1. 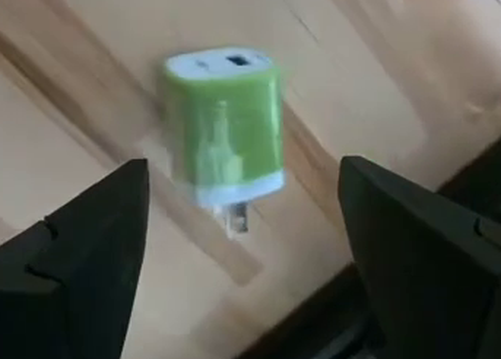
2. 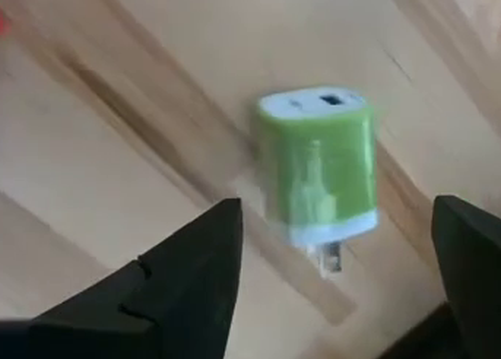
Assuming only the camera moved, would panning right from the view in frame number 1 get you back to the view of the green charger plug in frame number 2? no
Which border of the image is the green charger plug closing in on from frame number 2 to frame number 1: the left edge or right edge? left edge
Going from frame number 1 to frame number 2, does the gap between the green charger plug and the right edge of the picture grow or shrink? shrink
